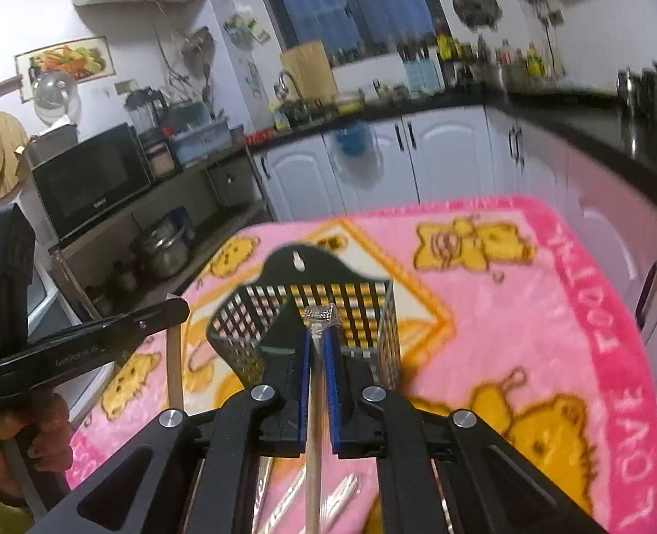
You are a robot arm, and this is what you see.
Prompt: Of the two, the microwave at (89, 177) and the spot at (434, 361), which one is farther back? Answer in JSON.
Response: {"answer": "microwave at (89, 177)"}

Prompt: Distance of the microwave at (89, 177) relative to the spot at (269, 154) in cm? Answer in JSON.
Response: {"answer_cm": 101.1}

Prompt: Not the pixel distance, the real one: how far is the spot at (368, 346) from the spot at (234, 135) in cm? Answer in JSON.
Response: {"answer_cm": 156.7}

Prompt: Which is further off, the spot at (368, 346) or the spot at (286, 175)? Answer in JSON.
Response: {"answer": "spot at (286, 175)"}

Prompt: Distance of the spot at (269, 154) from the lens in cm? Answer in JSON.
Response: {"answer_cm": 152.4}

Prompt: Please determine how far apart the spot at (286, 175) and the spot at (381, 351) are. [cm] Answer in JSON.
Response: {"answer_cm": 149.5}

